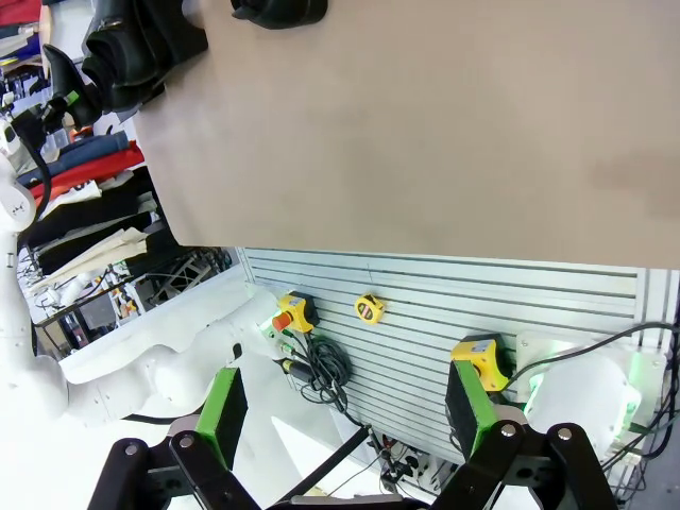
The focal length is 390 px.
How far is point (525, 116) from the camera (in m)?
0.290
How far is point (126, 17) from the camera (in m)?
0.457
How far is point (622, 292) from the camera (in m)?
0.402
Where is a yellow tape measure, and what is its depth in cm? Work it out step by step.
Pixel: (369, 307)
Edges: (359, 298), (380, 319)
Apparent size = sqrt((380 - 359)**2 + (319 - 298)**2) = 30 px
True size ~ 5.9 cm
Distance from the camera = focal length * true size / apparent size = 390 * 5.9 / 30 = 76.7 cm
